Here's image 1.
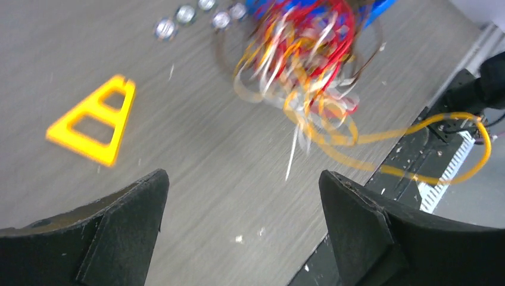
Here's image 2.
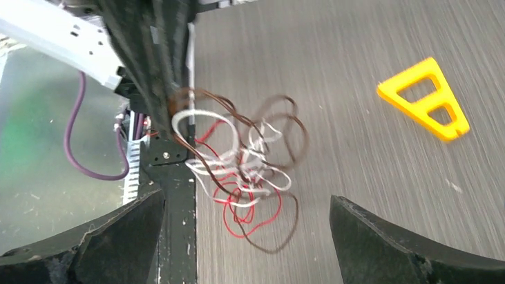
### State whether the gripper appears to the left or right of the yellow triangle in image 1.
Right

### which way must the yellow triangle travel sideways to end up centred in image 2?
Left

